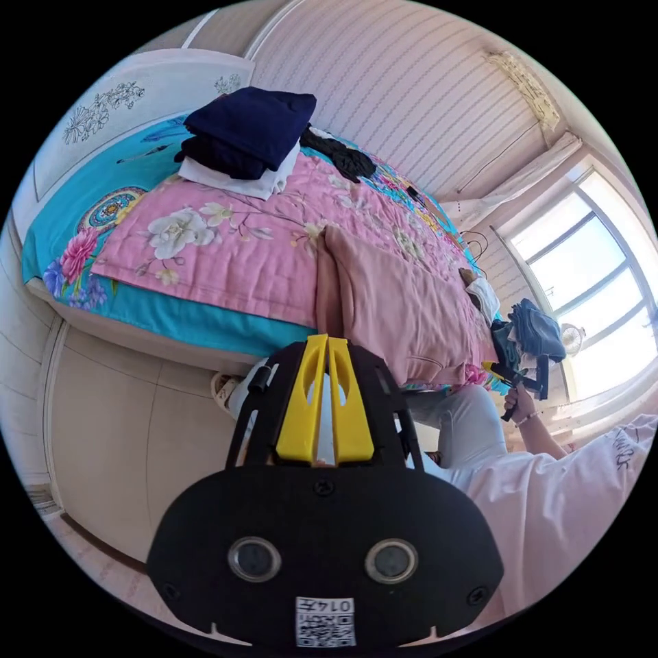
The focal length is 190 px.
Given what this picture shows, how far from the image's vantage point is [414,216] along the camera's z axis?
2.697 ft

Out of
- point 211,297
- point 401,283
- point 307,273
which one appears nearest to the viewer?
point 211,297

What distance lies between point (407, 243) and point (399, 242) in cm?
5.1

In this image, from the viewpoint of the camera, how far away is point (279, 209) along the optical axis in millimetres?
352

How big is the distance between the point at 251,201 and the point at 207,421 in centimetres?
67.8

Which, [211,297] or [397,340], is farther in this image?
[397,340]

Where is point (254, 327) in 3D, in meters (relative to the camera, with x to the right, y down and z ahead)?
(-0.116, -0.015, 0.281)

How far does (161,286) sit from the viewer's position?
21.5 cm

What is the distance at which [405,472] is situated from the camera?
1.91 inches

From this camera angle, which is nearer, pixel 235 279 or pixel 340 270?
pixel 235 279

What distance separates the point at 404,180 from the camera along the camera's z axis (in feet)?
4.082

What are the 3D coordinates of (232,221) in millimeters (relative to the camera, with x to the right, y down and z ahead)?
(-179, -211, 288)

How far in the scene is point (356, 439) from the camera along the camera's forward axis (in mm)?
65

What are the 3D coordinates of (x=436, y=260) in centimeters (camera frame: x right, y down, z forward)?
(43.2, -31.1, 68.6)

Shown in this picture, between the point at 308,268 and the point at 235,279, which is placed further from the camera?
the point at 308,268

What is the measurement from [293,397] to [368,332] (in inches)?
10.75

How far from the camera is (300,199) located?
0.408m

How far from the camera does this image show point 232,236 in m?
0.279

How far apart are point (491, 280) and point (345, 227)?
5.990 ft

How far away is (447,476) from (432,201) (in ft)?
6.661

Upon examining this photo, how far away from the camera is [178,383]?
21.93 inches

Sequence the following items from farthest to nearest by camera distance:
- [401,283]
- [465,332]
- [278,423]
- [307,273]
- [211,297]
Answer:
1. [465,332]
2. [401,283]
3. [307,273]
4. [211,297]
5. [278,423]

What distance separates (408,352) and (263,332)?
0.286 metres
